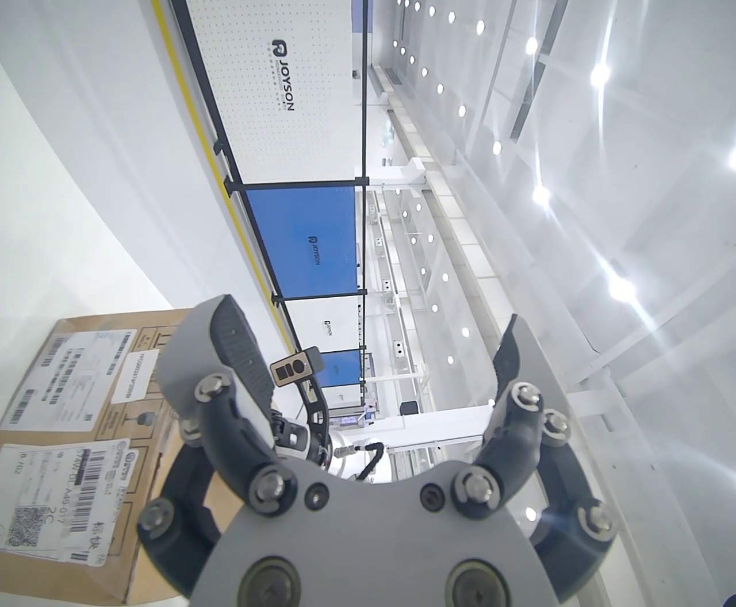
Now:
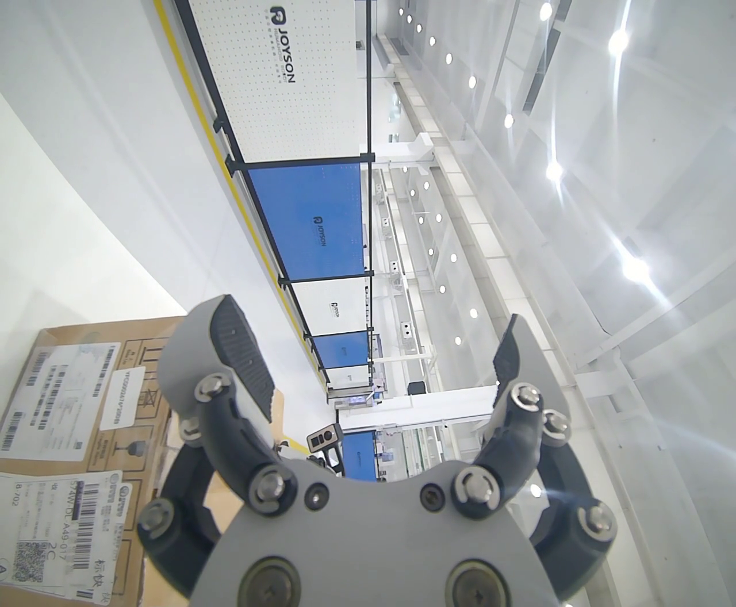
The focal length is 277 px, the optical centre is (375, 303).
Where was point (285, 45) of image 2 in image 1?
[285, 75]
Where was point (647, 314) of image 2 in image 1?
[634, 333]
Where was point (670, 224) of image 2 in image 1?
[654, 246]
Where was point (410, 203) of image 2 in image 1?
[402, 224]
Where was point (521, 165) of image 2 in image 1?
[509, 189]
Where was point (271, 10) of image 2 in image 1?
[273, 43]
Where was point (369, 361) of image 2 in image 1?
[361, 380]
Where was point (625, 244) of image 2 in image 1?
[611, 265]
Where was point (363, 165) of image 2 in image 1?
[358, 188]
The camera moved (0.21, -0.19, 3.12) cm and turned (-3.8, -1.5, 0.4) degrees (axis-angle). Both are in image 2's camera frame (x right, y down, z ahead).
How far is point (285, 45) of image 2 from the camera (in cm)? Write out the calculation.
Same point in image 1: (285, 75)
Lens distortion: too large to triangulate
Depth by eye ≈ 160.3 cm
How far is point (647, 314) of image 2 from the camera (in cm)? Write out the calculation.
Same point in image 1: (634, 333)
Lens distortion: too large to triangulate
Depth by eye ≈ 402.6 cm
